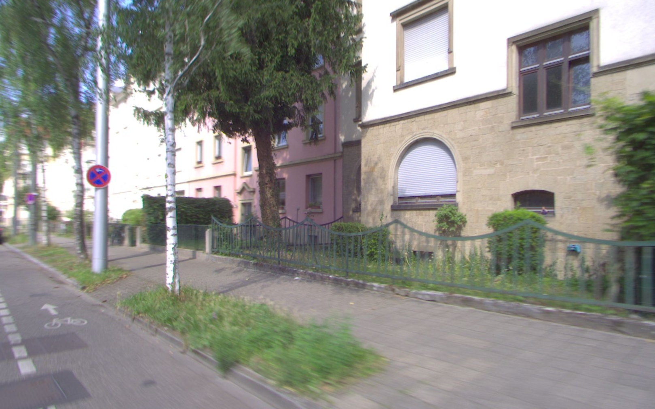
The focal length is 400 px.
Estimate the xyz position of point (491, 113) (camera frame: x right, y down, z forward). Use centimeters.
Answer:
(423, -226, 1017)

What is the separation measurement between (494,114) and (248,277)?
7.34 m

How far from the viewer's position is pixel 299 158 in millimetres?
19433

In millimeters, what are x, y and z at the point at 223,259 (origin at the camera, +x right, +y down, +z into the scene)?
(-3191, 1627, 12326)

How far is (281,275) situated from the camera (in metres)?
9.86

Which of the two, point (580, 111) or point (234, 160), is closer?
point (580, 111)

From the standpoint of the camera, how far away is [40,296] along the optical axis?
8077 mm

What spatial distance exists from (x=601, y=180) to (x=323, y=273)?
20.6 feet

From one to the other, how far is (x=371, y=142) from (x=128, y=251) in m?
11.0

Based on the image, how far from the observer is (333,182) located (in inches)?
692

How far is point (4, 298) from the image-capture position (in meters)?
7.85

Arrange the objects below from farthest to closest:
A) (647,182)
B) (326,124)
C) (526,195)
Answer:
(326,124) → (526,195) → (647,182)

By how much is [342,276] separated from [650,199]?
5456mm

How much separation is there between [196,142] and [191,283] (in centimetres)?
2143

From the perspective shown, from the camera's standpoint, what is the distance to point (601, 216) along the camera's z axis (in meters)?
8.26

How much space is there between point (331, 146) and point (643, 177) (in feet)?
43.8

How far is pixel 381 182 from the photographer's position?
42.3 ft

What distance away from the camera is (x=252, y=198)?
22.8 m

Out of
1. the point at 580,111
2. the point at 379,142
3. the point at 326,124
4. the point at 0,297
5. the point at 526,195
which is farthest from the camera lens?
the point at 326,124

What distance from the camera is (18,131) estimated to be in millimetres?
17129

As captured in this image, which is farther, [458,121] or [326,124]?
[326,124]

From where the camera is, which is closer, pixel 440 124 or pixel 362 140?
pixel 440 124

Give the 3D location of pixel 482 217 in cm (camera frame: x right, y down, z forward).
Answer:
(405, 32, 1024)
